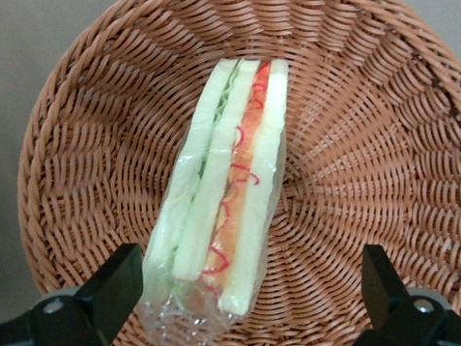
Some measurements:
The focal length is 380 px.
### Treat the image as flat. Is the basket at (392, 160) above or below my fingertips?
Above.

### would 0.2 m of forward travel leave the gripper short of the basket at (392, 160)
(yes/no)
No.

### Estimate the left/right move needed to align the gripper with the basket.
Right by 0.090 m.

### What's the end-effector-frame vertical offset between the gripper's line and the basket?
Up by 0.014 m.

